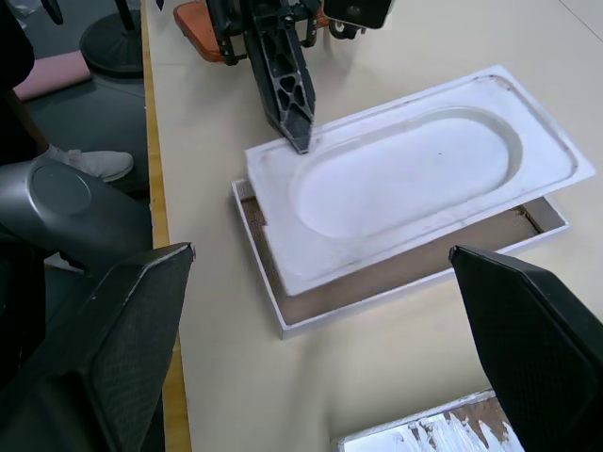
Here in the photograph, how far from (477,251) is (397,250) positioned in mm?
96

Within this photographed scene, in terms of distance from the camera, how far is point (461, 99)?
21.5cm

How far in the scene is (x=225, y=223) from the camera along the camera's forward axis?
23.3 cm

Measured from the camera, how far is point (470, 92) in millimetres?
217

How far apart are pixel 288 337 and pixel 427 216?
9.6cm

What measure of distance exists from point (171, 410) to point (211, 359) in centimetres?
2.9

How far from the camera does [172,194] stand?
0.250m

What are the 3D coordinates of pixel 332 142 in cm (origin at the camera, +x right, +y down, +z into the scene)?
(2.1, -4.8, 21.5)

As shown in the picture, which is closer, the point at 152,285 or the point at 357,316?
the point at 152,285

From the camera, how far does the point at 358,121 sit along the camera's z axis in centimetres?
22.0

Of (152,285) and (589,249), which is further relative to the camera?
(589,249)

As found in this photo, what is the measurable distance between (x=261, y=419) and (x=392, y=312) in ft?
0.280

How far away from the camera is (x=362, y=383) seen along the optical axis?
0.184 metres

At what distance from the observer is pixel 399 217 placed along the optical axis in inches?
7.78

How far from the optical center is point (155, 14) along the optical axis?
355 mm

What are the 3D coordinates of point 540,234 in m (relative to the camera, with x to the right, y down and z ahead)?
(0.144, 0.005, 0.216)

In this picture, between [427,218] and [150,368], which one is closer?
[150,368]

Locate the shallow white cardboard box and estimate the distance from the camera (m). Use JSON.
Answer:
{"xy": [399, 291], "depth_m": 0.194}
